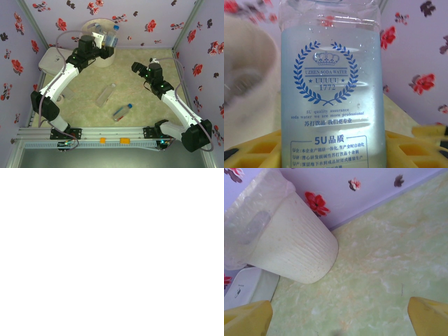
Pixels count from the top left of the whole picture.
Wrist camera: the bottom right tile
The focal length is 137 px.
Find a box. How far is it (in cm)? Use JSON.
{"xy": [245, 286], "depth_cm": 56.4}
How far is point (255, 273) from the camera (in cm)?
56.4
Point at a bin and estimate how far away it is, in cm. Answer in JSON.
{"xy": [290, 245], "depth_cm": 33.2}
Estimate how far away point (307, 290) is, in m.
0.476
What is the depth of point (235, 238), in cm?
26.4
